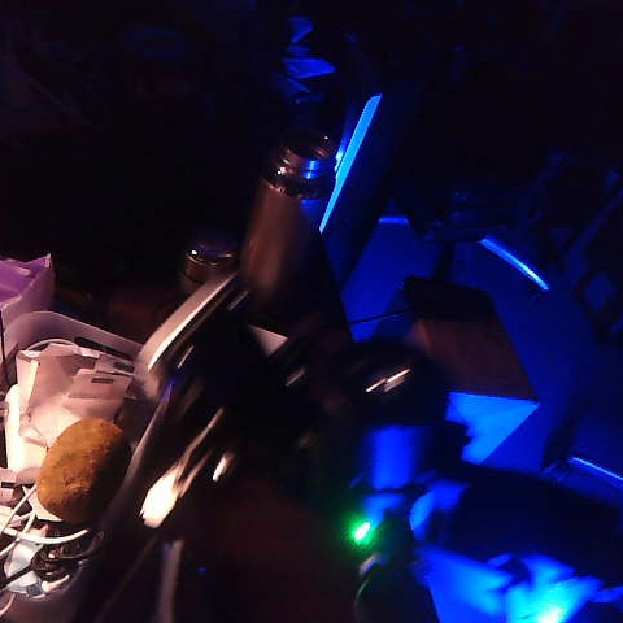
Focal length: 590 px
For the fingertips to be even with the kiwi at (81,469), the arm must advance 22.8 cm.
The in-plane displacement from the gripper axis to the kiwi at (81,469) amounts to 9.1 cm to the left and 20.3 cm down.
